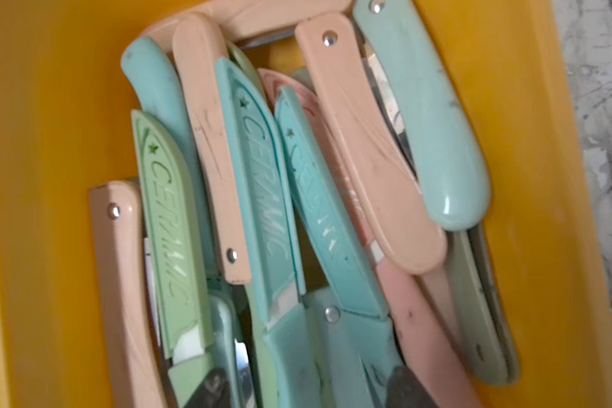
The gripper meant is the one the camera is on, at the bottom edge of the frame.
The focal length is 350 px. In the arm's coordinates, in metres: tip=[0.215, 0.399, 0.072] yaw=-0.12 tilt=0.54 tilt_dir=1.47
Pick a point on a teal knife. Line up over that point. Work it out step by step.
Teal knife: at (290, 366)
Where the gripper would land: (302, 344)
Offset right in the picture ≈ -0.004 m
Offset up in the picture ≈ -0.008 m
Picture right, in the arm's axes = (cos(yaw), sin(yaw)) = (cos(-0.12), sin(-0.12)) = (0.993, -0.120)
Picture up, in the arm's axes = (-sin(yaw), cos(yaw)) = (0.120, 0.993)
Move = offset right × picture right + offset up × picture up = -0.004 × (0.993, -0.120) + (-0.008) × (0.120, 0.993) = (-0.005, -0.007) m
New position = tip + move = (0.215, 0.399) + (-0.005, -0.007) = (0.210, 0.392) m
Length of the move = √((-0.005)² + (-0.007)²) = 0.009 m
Lined up before moving (within 0.02 m)? 0.009 < 0.02, so yes
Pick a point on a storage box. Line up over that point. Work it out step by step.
Storage box: at (37, 95)
Where the gripper would land: (302, 344)
Offset right in the picture ≈ -0.088 m
Offset up in the picture ≈ 0.081 m
Picture right, in the arm's axes = (cos(yaw), sin(yaw)) = (cos(-0.12), sin(-0.12)) = (0.993, -0.120)
Picture up, in the arm's axes = (-sin(yaw), cos(yaw)) = (0.120, 0.993)
Move = offset right × picture right + offset up × picture up = -0.088 × (0.993, -0.120) + 0.081 × (0.120, 0.993) = (-0.078, 0.091) m
New position = tip + move = (0.215, 0.399) + (-0.078, 0.091) = (0.137, 0.490) m
Length of the move = √((-0.078)² + 0.091²) = 0.120 m
Lined up before moving (within 0.02 m)? 0.120 ≥ 0.02, so no
